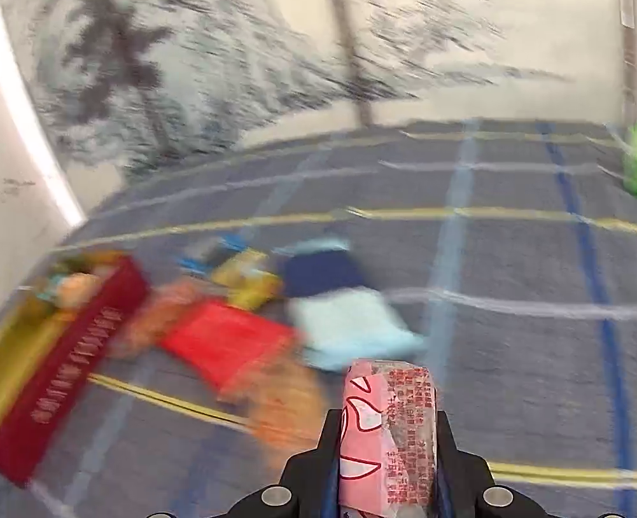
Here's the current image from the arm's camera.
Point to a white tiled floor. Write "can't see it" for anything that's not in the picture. can't see it
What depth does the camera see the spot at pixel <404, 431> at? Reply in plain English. Somewhere near 8.9 centimetres.
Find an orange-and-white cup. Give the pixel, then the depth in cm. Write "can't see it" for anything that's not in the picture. can't see it
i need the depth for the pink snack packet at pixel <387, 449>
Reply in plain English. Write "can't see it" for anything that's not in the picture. Roughly 8.6 centimetres from the viewpoint.
